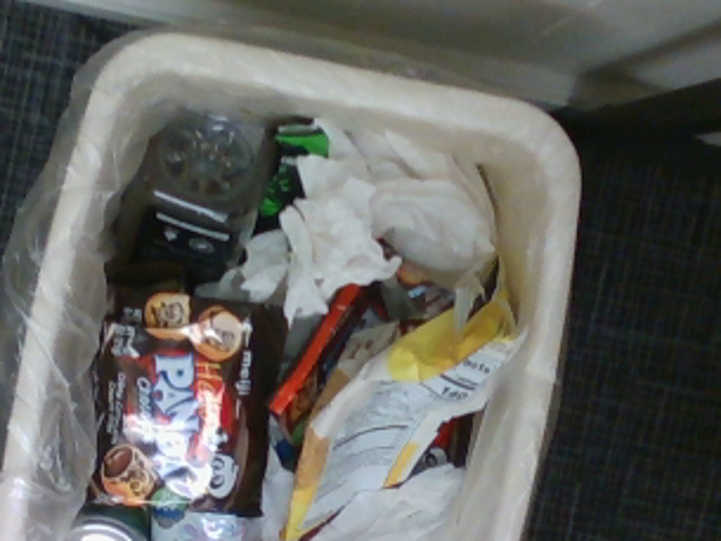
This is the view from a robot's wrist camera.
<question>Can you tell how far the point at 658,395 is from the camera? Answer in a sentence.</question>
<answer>The estimated depth of the point at 658,395 from the camera is 42.7 inches.</answer>
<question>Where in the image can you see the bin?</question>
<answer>533,320</answer>
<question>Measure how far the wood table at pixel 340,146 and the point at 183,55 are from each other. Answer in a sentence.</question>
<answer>I can't tell, because I don't see any wood table.</answer>
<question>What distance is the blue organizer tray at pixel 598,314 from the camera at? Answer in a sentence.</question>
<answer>I can't answer that: there isn't a blue organizer tray in the photo.</answer>
